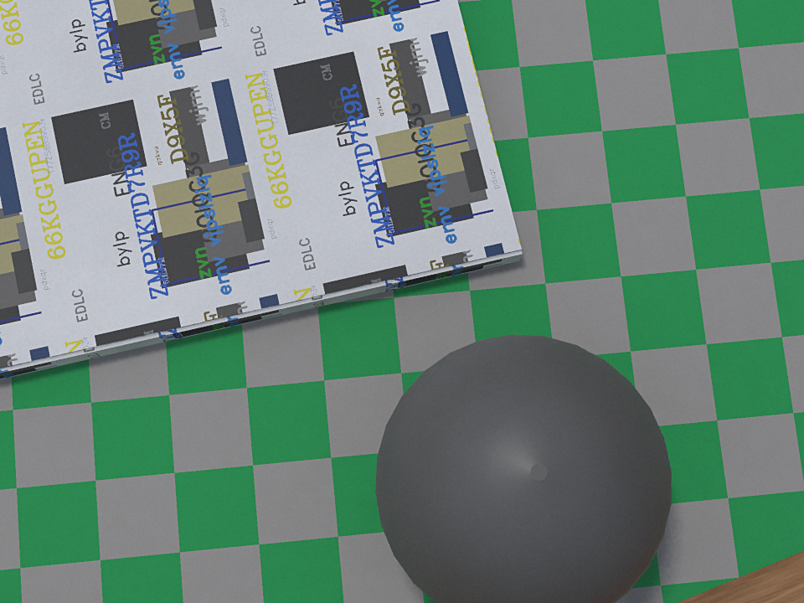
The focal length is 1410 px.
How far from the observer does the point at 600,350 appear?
359 mm

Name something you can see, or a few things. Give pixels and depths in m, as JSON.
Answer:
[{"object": "ball", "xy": [523, 476], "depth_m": 0.286}]

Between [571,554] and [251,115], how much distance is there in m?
0.142

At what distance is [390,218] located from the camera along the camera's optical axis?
35.5cm

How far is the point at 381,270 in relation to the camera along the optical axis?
1.155 feet

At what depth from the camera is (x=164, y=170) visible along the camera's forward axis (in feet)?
1.167

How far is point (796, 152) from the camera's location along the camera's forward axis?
369mm

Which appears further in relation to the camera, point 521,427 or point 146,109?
point 146,109

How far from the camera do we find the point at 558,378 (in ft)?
0.975

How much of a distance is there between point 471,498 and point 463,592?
0.074ft

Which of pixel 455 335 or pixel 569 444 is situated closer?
pixel 569 444

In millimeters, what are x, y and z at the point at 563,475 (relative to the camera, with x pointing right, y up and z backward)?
(33, -35, -286)

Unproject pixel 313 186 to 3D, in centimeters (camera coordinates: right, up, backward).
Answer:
(-2.2, 2.9, -35.6)

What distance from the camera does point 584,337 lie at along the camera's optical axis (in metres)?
0.359

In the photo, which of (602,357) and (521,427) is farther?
(602,357)

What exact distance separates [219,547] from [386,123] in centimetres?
11.4

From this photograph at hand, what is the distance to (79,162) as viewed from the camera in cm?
35.6
